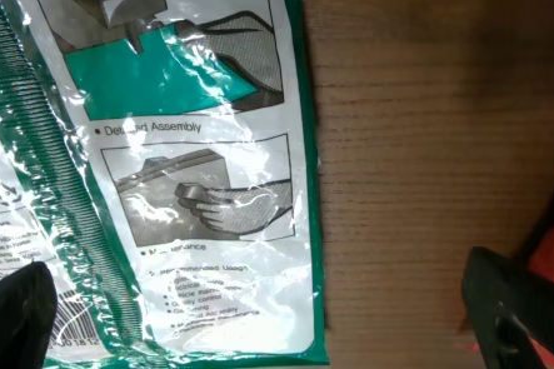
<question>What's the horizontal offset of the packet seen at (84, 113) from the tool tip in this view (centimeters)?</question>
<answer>4.1 centimeters left</answer>
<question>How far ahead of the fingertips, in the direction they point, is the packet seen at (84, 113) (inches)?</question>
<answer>0.9 inches</answer>
